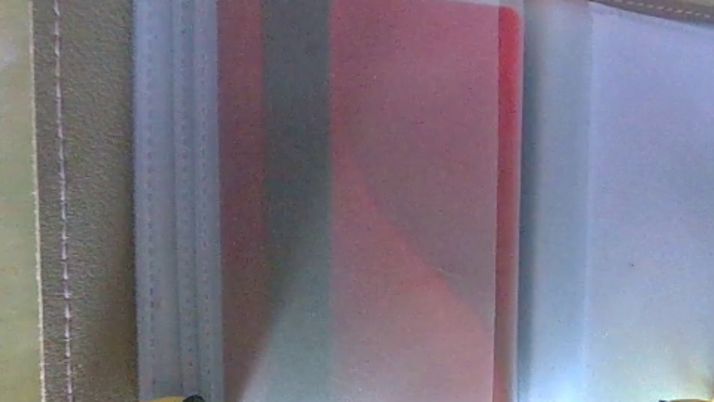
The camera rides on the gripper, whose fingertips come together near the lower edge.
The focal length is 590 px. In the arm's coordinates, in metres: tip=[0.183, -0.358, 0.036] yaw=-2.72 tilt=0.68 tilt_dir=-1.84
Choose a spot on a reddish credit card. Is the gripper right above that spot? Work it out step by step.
Reddish credit card: at (369, 104)
Where the gripper would land: (399, 372)
Gap right in the picture ~ -0.007 m
Gap up in the picture ~ 0.048 m
Picture right, in the arm's axes = (cos(yaw), sin(yaw)) = (cos(-2.72), sin(-2.72)) = (-0.912, -0.409)
Picture up, in the arm's axes = (-sin(yaw), cos(yaw)) = (0.409, -0.912)
Move = gap right * picture right + gap up * picture up = -0.007 * (-0.912, -0.409) + 0.048 * (0.409, -0.912) = (0.026, -0.041) m
New position = tip + move = (0.183, -0.358) + (0.026, -0.041) = (0.209, -0.399) m
Length of the move = sqrt(0.026**2 + (-0.041)**2) = 0.049 m
Lined up (within 0.02 m)? 0.049 >= 0.02, so no
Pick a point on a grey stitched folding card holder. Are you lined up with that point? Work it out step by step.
Grey stitched folding card holder: at (647, 195)
Where the gripper would land: (399, 372)
Gap right in the picture ~ 0.059 m
Gap up in the picture ~ 0.033 m
Picture right, in the arm's axes = (cos(yaw), sin(yaw)) = (cos(-2.72), sin(-2.72)) = (-0.912, -0.409)
Picture up, in the arm's axes = (-sin(yaw), cos(yaw)) = (0.409, -0.912)
Move = gap right * picture right + gap up * picture up = 0.059 * (-0.912, -0.409) + 0.033 * (0.409, -0.912) = (-0.040, -0.054) m
New position = tip + move = (0.183, -0.358) + (-0.040, -0.054) = (0.143, -0.412) m
Length of the move = sqrt((-0.040)**2 + (-0.054)**2) = 0.067 m
Lined up (within 0.02 m)? 0.067 >= 0.02, so no
